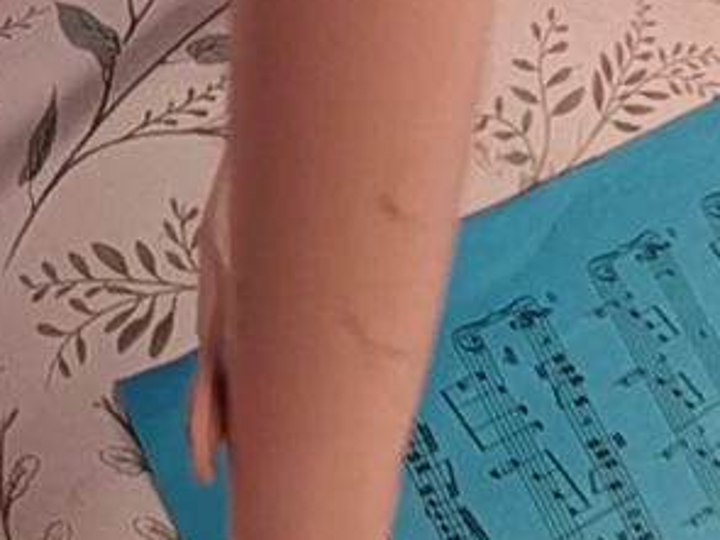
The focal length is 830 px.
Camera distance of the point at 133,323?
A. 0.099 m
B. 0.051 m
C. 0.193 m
C.

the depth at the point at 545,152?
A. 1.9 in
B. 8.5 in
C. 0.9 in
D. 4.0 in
B.

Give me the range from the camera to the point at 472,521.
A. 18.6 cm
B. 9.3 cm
A.

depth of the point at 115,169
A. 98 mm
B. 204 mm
B.

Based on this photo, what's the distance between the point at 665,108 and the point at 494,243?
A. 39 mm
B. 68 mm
B.

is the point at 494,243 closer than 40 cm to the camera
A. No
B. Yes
B.

